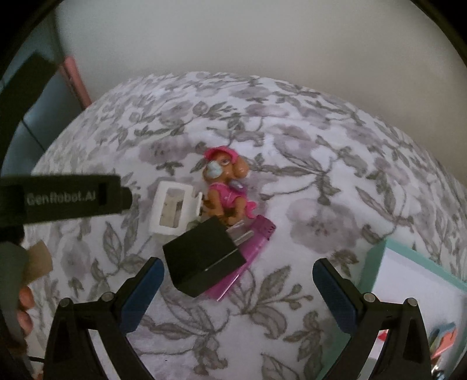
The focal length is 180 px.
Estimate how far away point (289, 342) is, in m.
0.109
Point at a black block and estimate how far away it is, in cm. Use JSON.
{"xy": [201, 256], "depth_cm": 11.3}
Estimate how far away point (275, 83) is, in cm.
30.0
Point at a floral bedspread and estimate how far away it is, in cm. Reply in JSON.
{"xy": [341, 181], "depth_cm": 17.3}
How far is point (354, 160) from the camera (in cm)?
17.9
